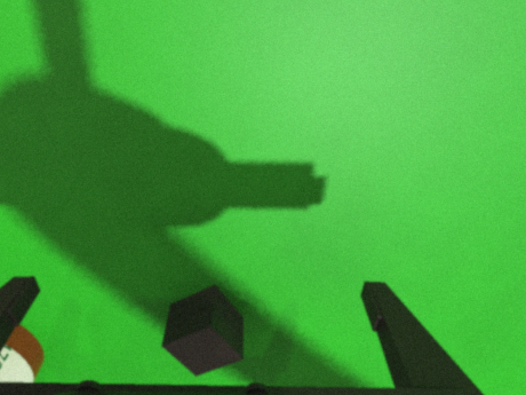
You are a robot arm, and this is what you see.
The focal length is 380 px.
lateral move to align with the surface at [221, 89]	right: 0.6 cm
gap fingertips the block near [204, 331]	5.3 cm
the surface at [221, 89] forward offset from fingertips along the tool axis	5.0 cm
